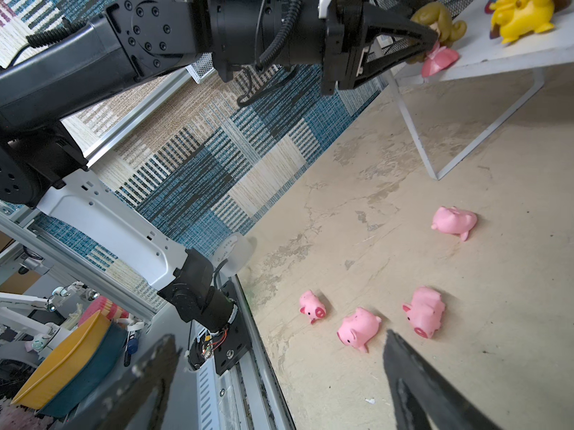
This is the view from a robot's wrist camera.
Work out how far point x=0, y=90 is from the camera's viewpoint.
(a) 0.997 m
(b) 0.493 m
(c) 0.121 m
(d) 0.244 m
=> d
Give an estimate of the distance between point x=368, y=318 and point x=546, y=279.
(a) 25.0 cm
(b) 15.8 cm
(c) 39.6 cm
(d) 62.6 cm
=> b
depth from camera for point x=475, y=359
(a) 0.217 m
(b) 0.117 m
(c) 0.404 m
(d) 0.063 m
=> a
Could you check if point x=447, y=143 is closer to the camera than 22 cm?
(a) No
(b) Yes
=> a
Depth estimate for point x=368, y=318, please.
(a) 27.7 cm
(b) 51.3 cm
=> a
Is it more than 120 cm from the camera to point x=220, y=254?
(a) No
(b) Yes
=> a
